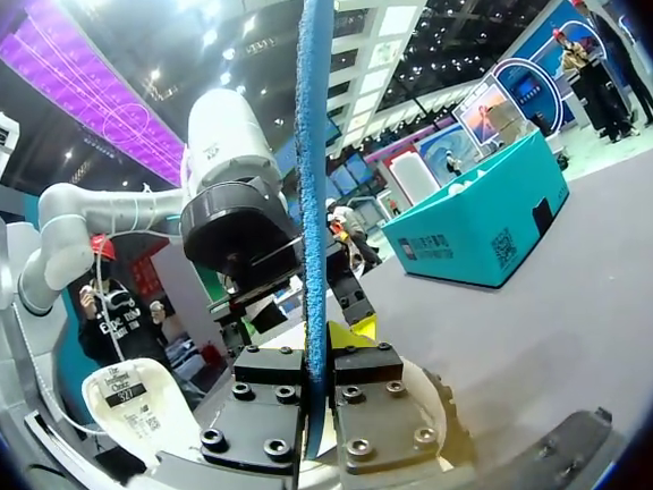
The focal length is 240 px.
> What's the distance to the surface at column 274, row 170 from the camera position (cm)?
23.6 centimetres
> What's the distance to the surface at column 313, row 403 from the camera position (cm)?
8.2 centimetres
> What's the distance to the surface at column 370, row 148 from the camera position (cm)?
799.8 centimetres
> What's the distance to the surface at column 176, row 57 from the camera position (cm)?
327.5 centimetres
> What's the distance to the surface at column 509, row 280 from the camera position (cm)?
25.2 centimetres
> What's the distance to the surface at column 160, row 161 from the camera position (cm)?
560.3 centimetres
